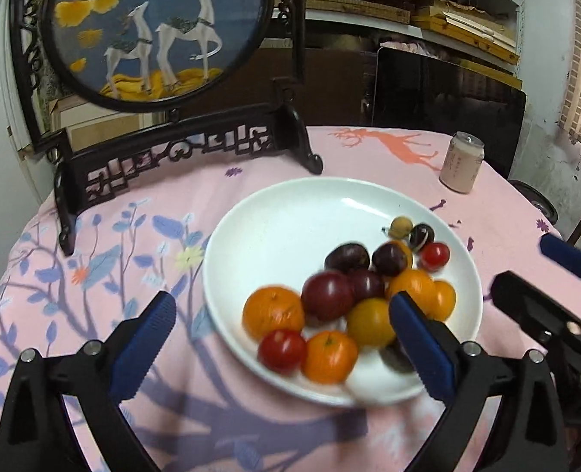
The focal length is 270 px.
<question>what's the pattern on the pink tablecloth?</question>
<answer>blue branches with leaves and flowers</answer>
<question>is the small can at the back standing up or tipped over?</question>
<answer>The can is standing upright.</answer>
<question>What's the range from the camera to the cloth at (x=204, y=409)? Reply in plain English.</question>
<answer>The cloth at (x=204, y=409) sits about 0.151 meters away.</answer>
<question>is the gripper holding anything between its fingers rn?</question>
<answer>no, nothing gripped</answer>
